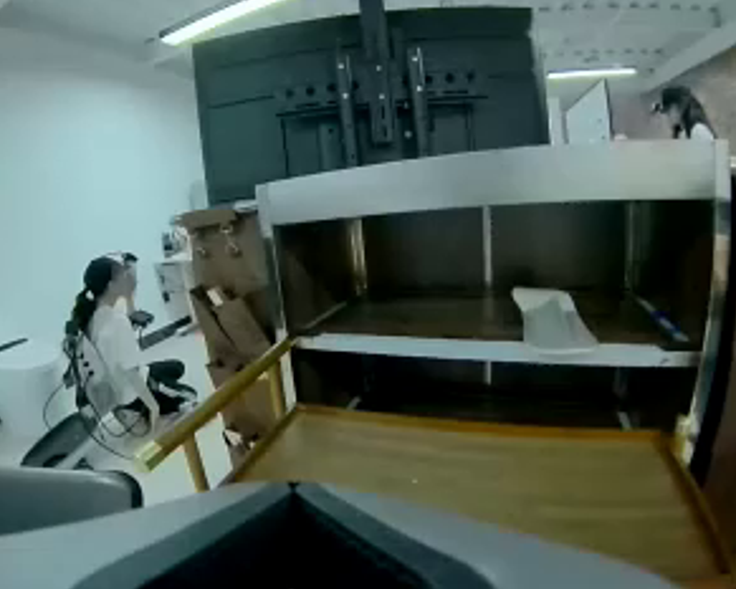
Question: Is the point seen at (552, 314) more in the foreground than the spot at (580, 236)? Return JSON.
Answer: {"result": true}

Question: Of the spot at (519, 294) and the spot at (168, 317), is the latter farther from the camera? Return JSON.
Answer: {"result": true}

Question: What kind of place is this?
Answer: An indoor room with white walls

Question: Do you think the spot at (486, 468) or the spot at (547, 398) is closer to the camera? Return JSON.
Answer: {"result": "spot at (486, 468)"}

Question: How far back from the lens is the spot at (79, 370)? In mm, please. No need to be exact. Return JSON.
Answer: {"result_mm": 1399}

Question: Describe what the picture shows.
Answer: A shelving unit with a pale object on one shelf stands behind a wooden tray-like surface, with a large dark panel above it and a person in a white top low down on the left.

